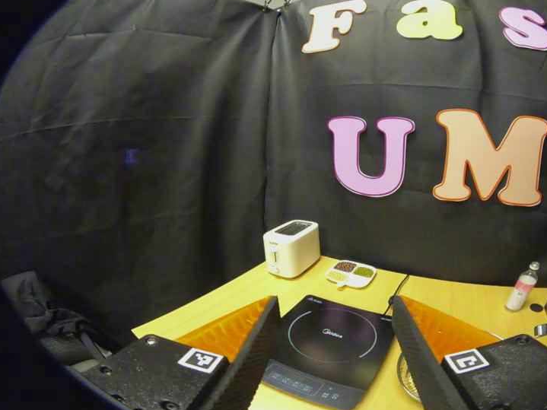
- Looking at this photo, what's the depth of the point at column 481, row 56?
[a] 8.7 cm
[b] 23.9 cm
[c] 14.4 cm
[d] 39.5 cm
- d
- Is it the point at column 346, row 309 or the point at column 386, row 188 that's farther from the camera?
[a] the point at column 386, row 188
[b] the point at column 346, row 309
- a
- From this vantage point, how far off is the point at column 452, row 179?
[a] 97.7 cm
[b] 56.9 cm
[c] 167.7 cm
- b
- Checking: how far is the point at column 303, row 286 from the point at column 243, row 204?
[a] 28.4 cm
[b] 43.7 cm
[c] 103.1 cm
[d] 67.1 cm
- b
- quick check: the point at column 341, row 101 or the point at column 243, row 204 closer to cam?
[a] the point at column 341, row 101
[b] the point at column 243, row 204
- a
- Estimate depth: the point at column 303, row 286.
[a] 73.8 cm
[b] 146.0 cm
- a
